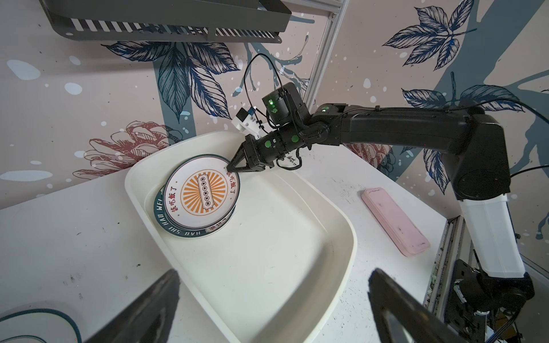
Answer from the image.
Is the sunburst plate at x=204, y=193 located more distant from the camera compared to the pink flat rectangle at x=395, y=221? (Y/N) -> N
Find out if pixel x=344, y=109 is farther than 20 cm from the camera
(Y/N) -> Y
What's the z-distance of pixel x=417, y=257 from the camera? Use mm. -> 520
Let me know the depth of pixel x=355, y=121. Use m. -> 0.333
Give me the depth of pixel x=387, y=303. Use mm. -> 80
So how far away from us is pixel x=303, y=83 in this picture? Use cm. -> 87.7
